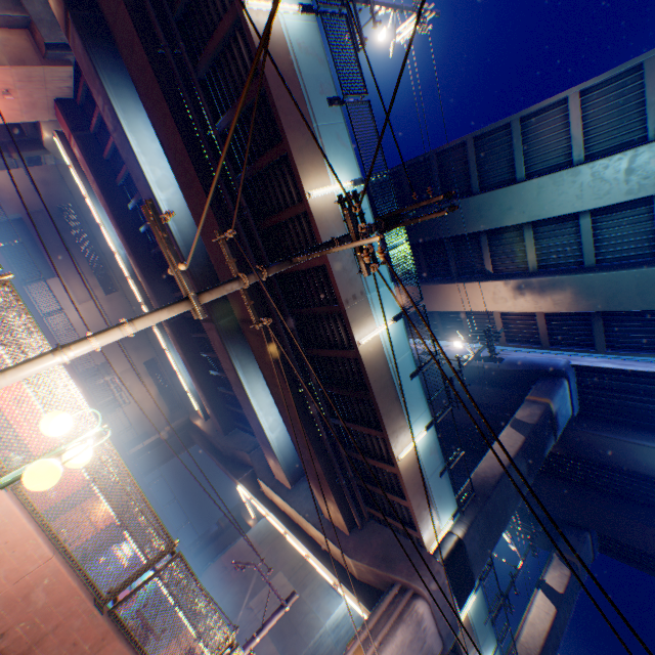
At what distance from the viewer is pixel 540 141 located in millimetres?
17609

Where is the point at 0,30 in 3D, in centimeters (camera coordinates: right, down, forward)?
(-1749, -1590, 1752)

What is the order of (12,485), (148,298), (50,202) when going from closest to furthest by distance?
(12,485) < (148,298) < (50,202)

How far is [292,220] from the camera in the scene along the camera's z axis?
11461 mm

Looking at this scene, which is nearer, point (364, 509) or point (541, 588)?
point (364, 509)

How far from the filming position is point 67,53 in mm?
18766

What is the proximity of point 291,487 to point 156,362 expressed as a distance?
1328 inches

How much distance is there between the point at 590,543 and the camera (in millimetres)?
26062

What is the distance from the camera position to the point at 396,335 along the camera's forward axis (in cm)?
1252

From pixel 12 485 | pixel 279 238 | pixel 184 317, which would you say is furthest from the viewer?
pixel 184 317

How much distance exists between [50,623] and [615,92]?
24788 mm

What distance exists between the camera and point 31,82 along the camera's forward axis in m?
19.4

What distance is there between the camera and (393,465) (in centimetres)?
1332

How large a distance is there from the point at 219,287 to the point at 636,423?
90.7 ft

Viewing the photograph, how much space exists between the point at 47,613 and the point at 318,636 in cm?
2400

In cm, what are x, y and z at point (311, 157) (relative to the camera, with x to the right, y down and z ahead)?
(-49, -521, 1002)

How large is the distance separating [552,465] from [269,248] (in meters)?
29.0

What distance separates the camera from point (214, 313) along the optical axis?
17156 mm

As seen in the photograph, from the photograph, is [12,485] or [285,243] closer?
[12,485]

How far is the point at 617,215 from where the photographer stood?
1653cm

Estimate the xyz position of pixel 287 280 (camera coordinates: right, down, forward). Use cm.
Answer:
(-162, -186, 1309)

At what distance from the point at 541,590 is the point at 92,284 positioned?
175 ft
